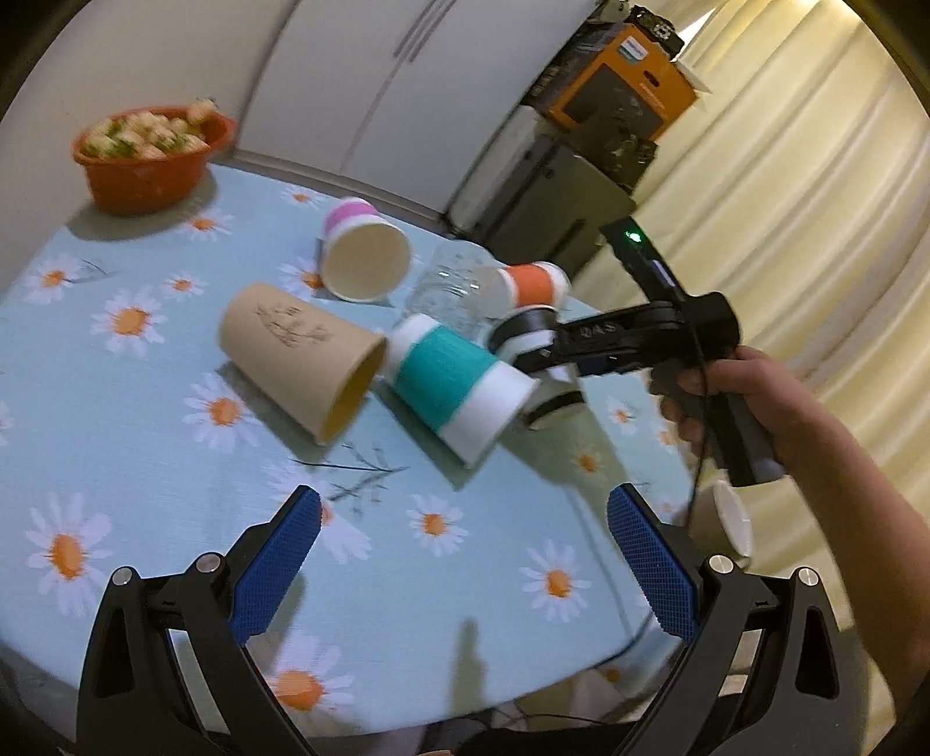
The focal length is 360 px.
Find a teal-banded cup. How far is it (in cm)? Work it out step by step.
Location: (453, 384)
Edges: (391, 333), (506, 427)
Size in pixels = √((506 − 391)² + (427 − 333)²) = 149 px
Real size ≈ 9.4 cm
Depth = focal length × real size ÷ size in pixels = 360 × 9.4 ÷ 149 = 22.7 cm
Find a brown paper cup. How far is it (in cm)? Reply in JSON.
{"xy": [308, 358], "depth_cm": 16.2}
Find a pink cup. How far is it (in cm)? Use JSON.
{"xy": [366, 253], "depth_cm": 26.0}
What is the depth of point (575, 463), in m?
0.32
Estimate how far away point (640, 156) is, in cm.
96.2
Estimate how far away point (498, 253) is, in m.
1.19
